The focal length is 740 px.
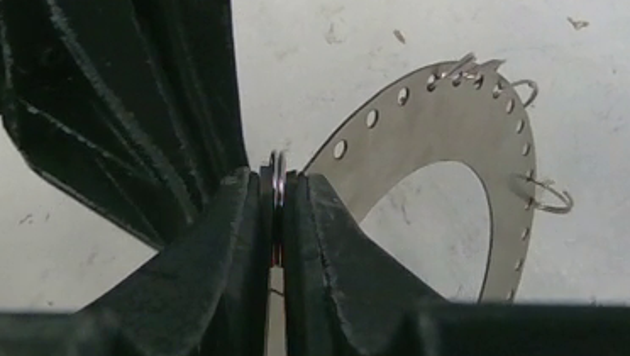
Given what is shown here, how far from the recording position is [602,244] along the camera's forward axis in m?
0.293

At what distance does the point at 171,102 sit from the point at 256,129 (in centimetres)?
23.0

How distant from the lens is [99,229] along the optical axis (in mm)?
400

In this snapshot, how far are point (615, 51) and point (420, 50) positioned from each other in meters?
0.097

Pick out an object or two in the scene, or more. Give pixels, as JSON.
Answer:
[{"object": "keyring", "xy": [436, 134]}]

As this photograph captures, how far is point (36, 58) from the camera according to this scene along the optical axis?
6.88 inches

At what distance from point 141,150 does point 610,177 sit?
213mm

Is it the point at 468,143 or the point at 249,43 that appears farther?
the point at 249,43

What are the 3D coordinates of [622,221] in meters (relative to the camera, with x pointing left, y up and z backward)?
(-0.120, -0.016, -0.295)

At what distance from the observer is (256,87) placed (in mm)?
419

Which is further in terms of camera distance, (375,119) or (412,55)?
(412,55)

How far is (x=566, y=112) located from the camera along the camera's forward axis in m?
0.333

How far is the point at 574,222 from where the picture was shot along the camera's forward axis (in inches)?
11.91

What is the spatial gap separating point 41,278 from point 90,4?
0.277 m

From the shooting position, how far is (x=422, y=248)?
32.2cm

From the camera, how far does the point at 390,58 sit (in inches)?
15.46

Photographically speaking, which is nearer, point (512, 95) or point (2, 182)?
point (512, 95)

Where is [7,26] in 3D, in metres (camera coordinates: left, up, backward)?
(0.071, 0.035, -0.165)
